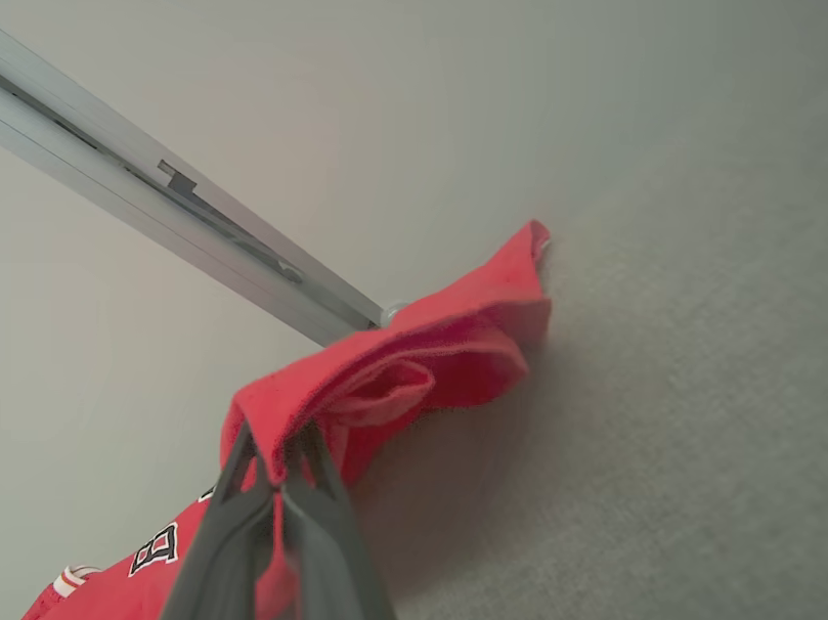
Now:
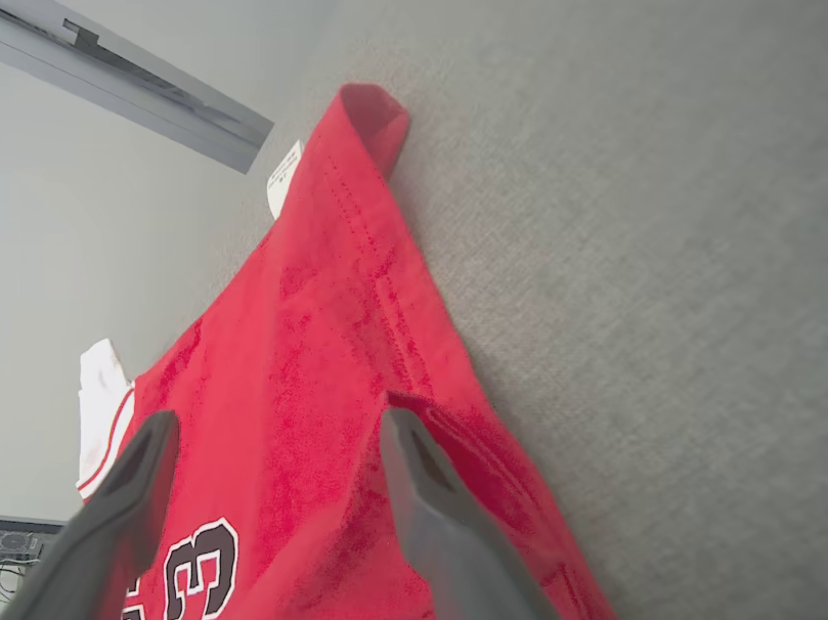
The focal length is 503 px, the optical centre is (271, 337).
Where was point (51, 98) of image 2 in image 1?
[134, 242]
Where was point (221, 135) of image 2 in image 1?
[321, 315]
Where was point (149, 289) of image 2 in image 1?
[191, 453]
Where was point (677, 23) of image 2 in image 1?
out of view
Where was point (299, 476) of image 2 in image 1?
out of view
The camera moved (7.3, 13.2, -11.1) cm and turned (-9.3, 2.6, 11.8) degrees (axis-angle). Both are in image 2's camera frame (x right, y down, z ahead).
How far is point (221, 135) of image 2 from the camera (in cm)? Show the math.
Same point in image 1: (321, 315)
Lens distortion: small
Without the rotation = (321, 315) rotated by (9.3, -2.6, -11.8) degrees = (285, 225)
Shift in y = 225 - 135 = 90 px
Pixels from centre = 225 - 337 = -112 px
Depth = (focal length * move down - pixels from centre * move ahead) / shift = (503 * 13.2 - (-112) * (-11.1)) / 90 = (6639.6 - 1243.2) / 90 = 5396.4 / 90 = 60.0 cm
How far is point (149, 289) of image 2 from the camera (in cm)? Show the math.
Same point in image 1: (191, 453)
Lens distortion: small
Without the rotation = (191, 453) rotated by (9.3, -2.6, -11.8) degrees = (187, 386)
Shift in y = 386 - 289 = 97 px
Pixels from centre = 386 - 337 = 49 px
Depth = (focal length * move down - pixels from centre * move ahead) / shift = (503 * 13.2 - 49 * (-11.1)) / 97 = (6639.6 - (-543.9)) / 97 = 7183.5 / 97 = 74.1 cm
